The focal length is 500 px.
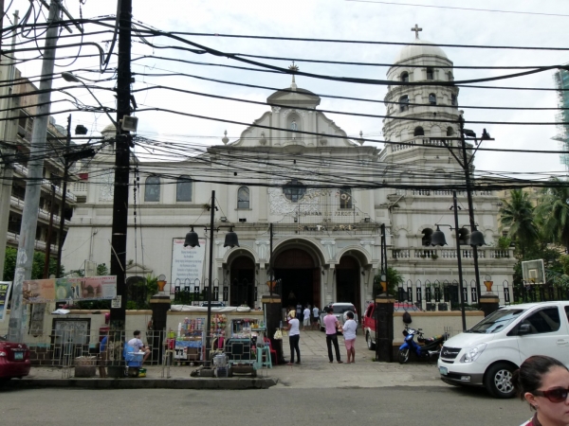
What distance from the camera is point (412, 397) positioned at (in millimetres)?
10102

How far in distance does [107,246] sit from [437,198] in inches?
890

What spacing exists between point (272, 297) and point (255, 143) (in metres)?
18.7

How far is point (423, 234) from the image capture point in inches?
1355

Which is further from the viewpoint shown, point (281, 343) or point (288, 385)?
point (281, 343)

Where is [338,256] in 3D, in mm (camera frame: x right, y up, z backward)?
(3233, -2604, -30141)

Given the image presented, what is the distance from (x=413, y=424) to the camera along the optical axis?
25.4 feet

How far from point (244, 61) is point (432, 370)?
9920 millimetres

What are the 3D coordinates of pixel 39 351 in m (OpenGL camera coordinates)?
(-7.21, -4.09, -14.70)

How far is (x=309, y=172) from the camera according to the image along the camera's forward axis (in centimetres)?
1666

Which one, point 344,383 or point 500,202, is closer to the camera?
point 344,383

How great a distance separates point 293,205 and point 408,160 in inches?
411

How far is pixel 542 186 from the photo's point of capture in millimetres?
13281

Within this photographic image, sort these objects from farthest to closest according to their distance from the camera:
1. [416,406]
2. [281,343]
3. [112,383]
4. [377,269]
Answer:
[377,269], [281,343], [112,383], [416,406]

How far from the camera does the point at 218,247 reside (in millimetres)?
30812

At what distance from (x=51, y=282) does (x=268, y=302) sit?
6.43 m

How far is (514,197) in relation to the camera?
1558 inches

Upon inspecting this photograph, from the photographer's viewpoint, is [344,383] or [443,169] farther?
[443,169]

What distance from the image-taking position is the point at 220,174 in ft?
108

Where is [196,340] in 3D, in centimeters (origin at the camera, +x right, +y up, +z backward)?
(-263, -382, -1496)

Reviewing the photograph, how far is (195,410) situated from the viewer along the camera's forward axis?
8789mm

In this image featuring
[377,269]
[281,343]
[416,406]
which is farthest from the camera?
[377,269]

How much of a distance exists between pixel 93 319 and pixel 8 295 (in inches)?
99.4
